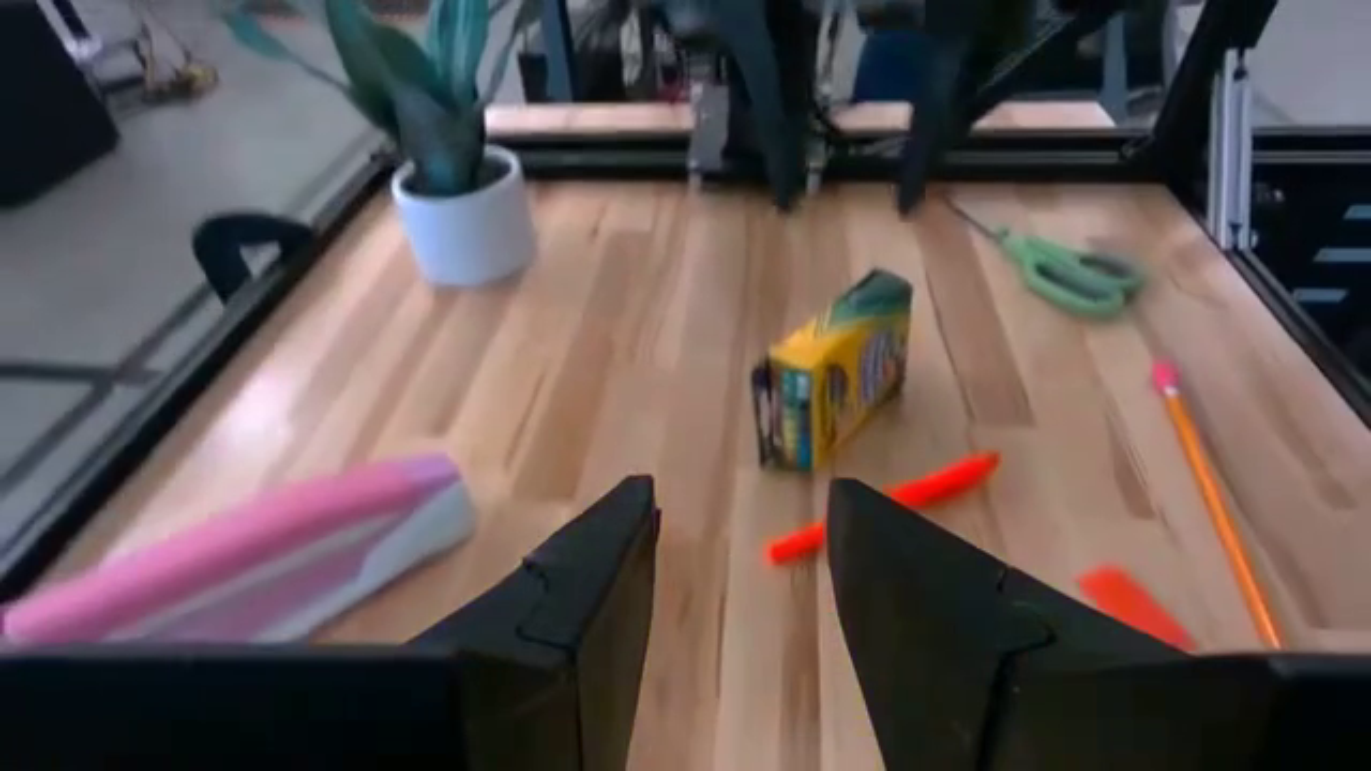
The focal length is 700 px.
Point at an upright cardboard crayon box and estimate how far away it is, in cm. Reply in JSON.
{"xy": [834, 369], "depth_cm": 37.0}
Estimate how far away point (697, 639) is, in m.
0.332
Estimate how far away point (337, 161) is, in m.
3.084
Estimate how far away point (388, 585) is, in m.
0.361
